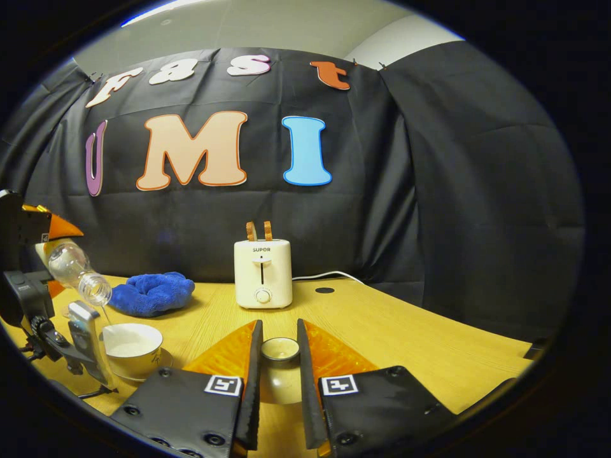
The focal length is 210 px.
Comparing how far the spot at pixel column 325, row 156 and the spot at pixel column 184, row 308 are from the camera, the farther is the spot at pixel column 325, row 156.
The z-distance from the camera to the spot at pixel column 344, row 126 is 73.2 cm.
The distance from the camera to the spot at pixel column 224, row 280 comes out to 67.0 cm.
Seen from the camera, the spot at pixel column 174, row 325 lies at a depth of 29.8 cm.
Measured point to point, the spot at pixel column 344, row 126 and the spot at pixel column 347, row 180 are 27.3 cm apart.
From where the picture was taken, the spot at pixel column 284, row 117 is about 68.1 cm away.
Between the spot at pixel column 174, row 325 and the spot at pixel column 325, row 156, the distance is 73.1 cm.
